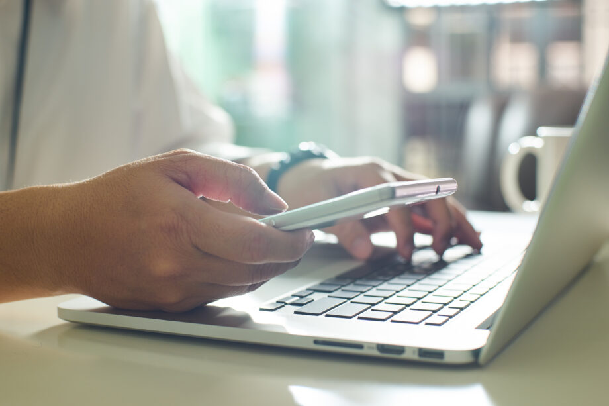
Prompt: In terms of distance to the camera, which is greater: the white coffee mug or the laptop keyboard?
Response: the white coffee mug

Prompt: How far from the keyboard key at (320,306) is the laptop keyboard at (403,287)?
Response: 7.9 cm

